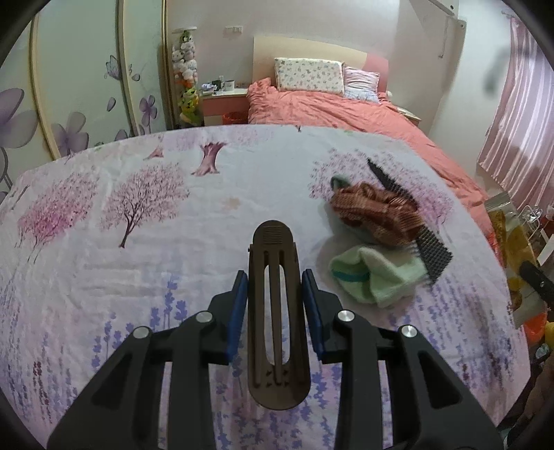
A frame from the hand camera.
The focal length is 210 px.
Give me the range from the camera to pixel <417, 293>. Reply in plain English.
Pixel <417, 293> appears at a camera distance of 164 mm.
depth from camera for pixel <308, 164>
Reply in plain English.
The estimated depth of pixel <308, 164> from the camera is 293 mm.
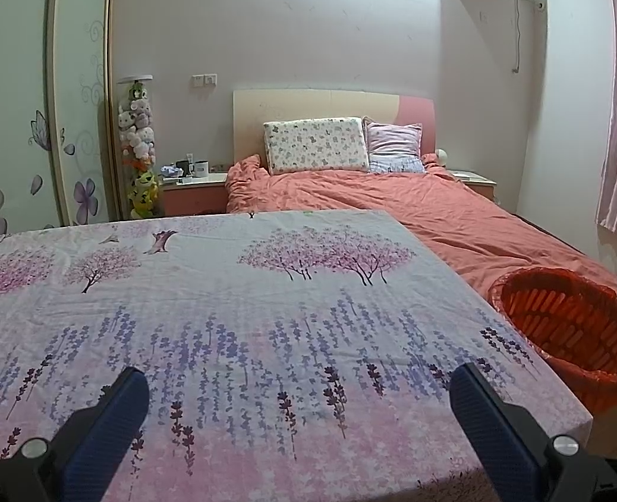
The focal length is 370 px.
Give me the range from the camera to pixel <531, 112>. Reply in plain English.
Pixel <531, 112> appears at a camera distance of 2766 mm.
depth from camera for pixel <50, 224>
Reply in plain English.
The estimated depth of pixel <50, 224> from the camera is 1442 mm.
